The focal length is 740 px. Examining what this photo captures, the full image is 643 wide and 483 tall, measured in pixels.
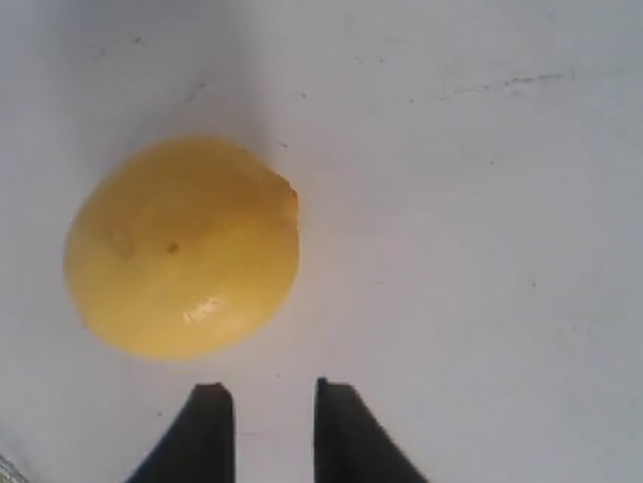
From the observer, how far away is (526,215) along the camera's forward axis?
0.687 ft

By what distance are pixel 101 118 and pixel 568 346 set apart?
0.157 meters

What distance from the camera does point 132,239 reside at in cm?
16.6

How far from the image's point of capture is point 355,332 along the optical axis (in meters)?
0.220

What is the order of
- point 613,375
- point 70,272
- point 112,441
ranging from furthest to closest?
point 112,441 → point 613,375 → point 70,272

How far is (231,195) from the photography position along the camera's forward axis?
0.551 feet

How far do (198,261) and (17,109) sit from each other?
11.9cm

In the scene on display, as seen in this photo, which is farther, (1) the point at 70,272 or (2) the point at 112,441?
(2) the point at 112,441

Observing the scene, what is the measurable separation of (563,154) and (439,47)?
0.045 meters

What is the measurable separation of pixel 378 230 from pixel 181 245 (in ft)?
0.237

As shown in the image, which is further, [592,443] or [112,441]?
[112,441]

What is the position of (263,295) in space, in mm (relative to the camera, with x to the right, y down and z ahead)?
(-14, 13, 173)

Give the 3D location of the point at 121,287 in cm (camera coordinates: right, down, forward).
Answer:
(-4.6, 1.1, 16.8)

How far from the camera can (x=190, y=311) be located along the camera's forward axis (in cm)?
16.7

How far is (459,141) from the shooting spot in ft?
0.697

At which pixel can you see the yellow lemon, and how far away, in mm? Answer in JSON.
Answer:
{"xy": [181, 245], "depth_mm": 163}

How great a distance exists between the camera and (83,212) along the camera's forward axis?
178 mm

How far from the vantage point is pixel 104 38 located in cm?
23.7
